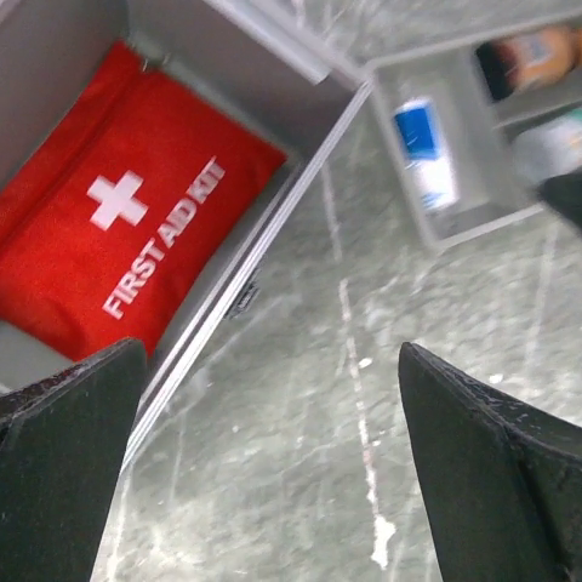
> Q: lateral offset of the grey divided tray at (480, 127) from the end effector's fingertips. Measure in centimeters.
Compared with the fingertips, the grey divided tray at (480, 127) sits off to the side by 14.3 centimeters right.
> How much further along its pointing direction must the tool tip go to reach the level of the grey divided tray at (480, 127) in centimeters?
Only counting the approach direction, the grey divided tray at (480, 127) is forward of the fingertip plane by 25.3 centimeters.
